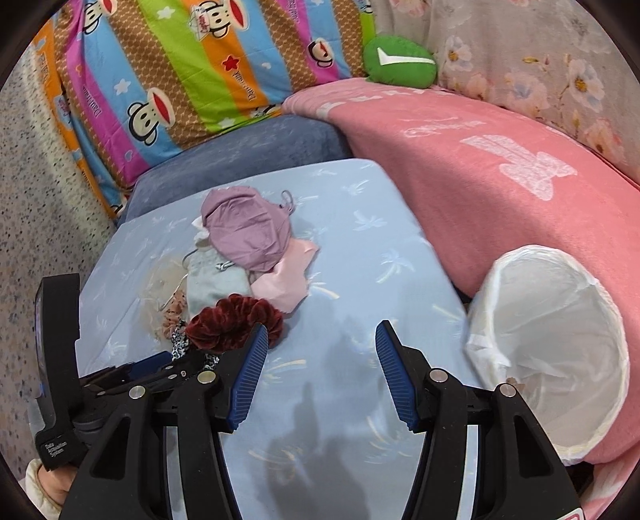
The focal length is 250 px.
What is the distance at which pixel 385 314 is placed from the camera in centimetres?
23.2

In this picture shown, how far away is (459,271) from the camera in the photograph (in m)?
0.422

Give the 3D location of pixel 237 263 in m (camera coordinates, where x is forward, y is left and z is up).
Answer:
(0.238, 0.084, 0.005)

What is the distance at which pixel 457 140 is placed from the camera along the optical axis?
0.384m

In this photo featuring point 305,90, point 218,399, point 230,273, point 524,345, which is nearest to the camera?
point 218,399

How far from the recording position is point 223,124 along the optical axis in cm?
81.7

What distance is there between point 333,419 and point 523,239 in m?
0.344

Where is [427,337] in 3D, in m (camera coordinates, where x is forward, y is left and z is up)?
(0.207, -0.097, -0.062)

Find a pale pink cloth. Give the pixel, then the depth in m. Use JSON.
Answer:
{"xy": [288, 280], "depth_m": 0.240}

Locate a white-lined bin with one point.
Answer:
[548, 348]

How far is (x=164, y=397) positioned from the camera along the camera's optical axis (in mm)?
69

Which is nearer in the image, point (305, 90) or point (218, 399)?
point (218, 399)

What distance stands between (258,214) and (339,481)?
9.82 inches

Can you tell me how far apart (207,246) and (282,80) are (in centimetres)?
90.8

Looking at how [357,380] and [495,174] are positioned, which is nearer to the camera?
[357,380]

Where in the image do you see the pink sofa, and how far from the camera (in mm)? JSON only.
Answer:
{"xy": [480, 160], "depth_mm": 324}

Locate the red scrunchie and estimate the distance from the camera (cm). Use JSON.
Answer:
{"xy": [232, 324], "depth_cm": 20.0}

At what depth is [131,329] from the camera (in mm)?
262

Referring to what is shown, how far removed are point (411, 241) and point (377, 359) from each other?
0.512 feet

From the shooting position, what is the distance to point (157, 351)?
0.769 feet

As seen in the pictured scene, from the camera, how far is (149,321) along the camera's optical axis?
0.268 m
